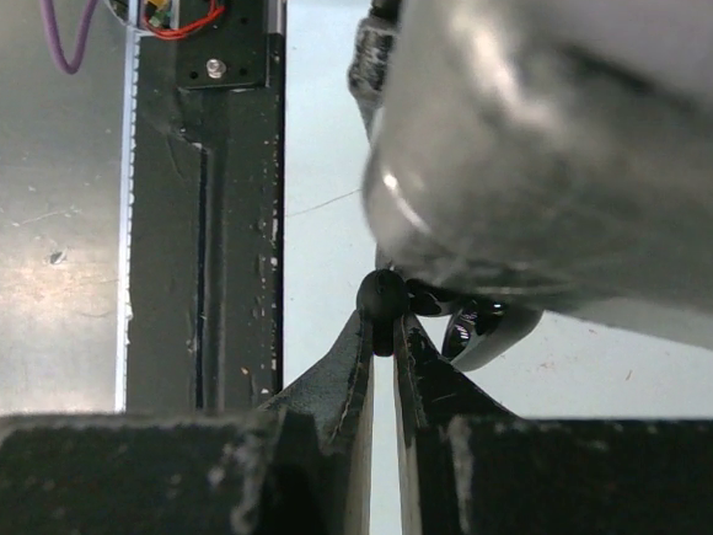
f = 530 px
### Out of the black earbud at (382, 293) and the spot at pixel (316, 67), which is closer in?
The black earbud at (382, 293) is closer to the camera.

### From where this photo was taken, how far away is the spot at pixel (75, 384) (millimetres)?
Looks like 426 millimetres.

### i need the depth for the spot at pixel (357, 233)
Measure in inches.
The spot at pixel (357, 233) sits about 15.3 inches away.

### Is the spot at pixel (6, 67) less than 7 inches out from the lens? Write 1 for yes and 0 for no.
0

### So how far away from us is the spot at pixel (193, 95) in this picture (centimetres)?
Maybe 41.6 centimetres.

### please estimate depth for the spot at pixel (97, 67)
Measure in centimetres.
Maybe 43.6 centimetres.

